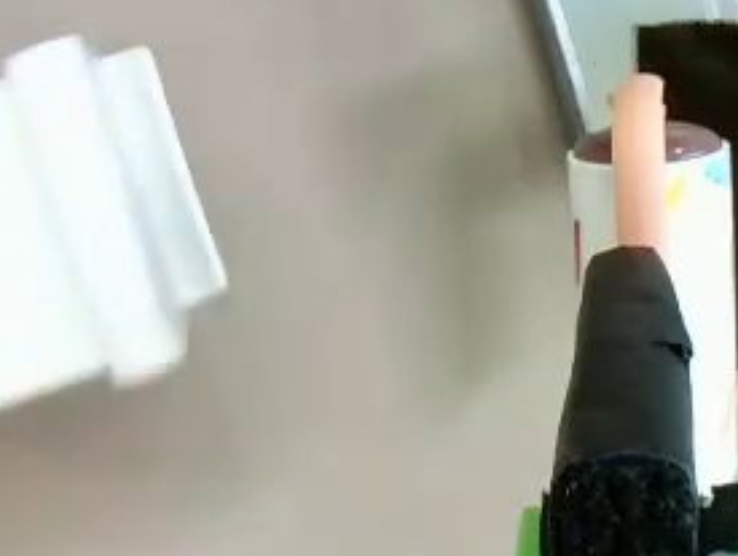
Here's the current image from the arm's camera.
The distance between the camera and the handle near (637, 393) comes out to 0.132 m.
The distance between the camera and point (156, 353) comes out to 0.308 m.
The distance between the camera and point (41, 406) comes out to 0.369 m.
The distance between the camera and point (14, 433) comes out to 0.360 m.
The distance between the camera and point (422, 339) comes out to 0.518 m.
